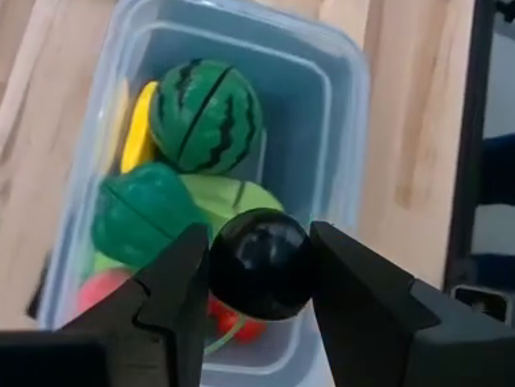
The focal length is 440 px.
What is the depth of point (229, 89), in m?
0.218
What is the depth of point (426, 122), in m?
0.330
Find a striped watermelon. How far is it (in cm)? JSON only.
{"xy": [204, 111], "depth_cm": 21.3}
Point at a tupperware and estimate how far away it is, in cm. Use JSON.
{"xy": [177, 23], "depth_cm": 21.2}
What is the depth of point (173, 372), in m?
0.061
